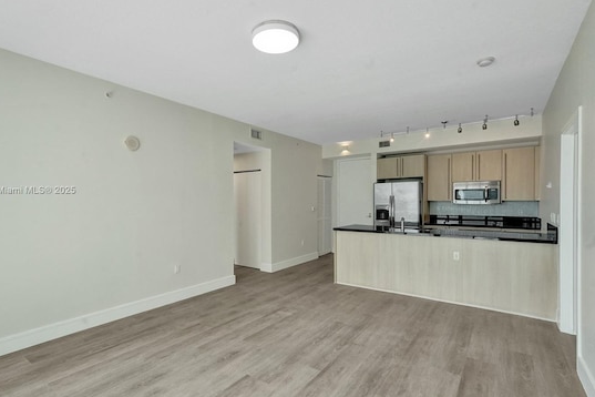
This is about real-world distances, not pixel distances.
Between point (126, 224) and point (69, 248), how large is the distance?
0.65m

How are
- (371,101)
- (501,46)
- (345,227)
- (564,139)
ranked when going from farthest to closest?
(345,227) → (371,101) → (564,139) → (501,46)

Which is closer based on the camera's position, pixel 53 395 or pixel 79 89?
pixel 53 395

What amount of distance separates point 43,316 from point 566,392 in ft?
14.8

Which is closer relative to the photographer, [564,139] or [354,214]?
[564,139]

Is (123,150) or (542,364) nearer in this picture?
(542,364)

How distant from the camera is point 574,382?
250 centimetres

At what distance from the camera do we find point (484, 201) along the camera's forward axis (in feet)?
19.1

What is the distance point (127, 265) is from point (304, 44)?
3.19 meters

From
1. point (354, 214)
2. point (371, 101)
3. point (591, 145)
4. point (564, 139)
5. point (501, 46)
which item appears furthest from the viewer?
point (354, 214)

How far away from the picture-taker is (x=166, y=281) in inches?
166

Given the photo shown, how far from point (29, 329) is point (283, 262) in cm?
409

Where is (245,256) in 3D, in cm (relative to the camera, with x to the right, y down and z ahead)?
(-109, 120, 658)

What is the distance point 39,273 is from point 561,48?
17.2ft

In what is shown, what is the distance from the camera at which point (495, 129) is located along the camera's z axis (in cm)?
542

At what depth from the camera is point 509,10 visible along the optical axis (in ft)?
7.38

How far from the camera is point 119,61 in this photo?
3.01 meters

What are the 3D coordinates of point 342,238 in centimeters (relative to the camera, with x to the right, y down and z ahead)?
(75, 66, 528)

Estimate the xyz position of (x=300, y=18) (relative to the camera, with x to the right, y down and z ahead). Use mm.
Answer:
(22, -1343, 2320)

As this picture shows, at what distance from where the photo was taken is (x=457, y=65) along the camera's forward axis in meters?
3.18

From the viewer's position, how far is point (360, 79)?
3.52 m

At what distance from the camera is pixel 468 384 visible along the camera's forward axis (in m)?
2.46

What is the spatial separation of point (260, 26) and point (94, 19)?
124 centimetres
